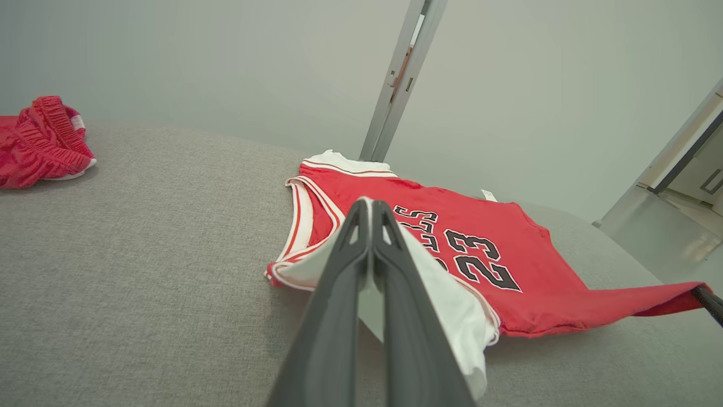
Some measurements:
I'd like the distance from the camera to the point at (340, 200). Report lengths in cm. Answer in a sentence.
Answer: Its depth is about 36.3 cm.
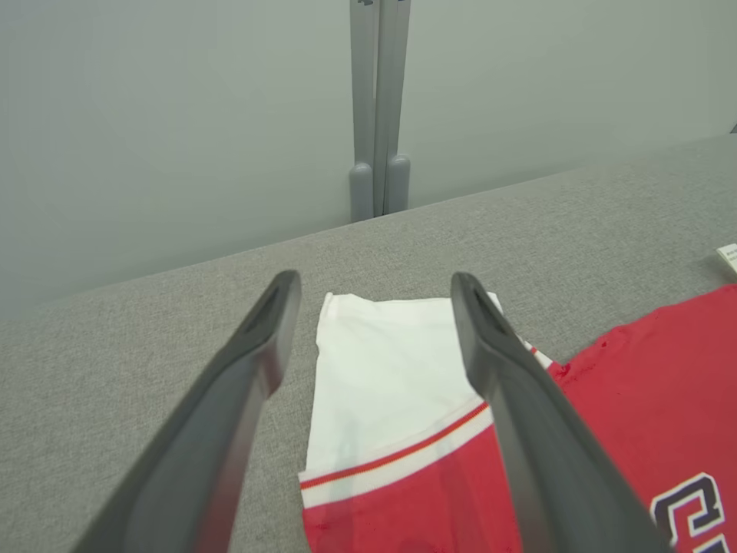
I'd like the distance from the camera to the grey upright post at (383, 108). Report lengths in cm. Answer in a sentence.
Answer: Its depth is about 54.9 cm.
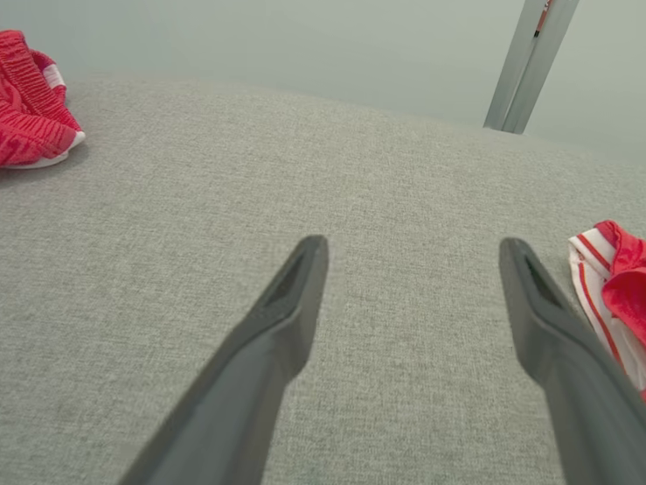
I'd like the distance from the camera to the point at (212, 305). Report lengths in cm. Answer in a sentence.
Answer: Its depth is about 21.8 cm.
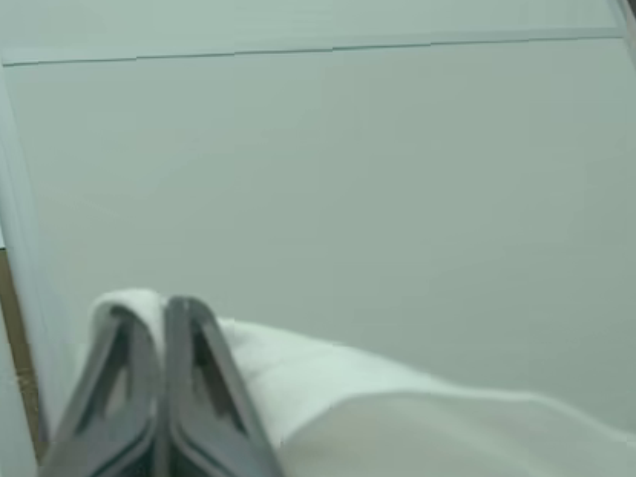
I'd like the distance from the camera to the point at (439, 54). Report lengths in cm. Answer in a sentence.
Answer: Its depth is about 104.9 cm.
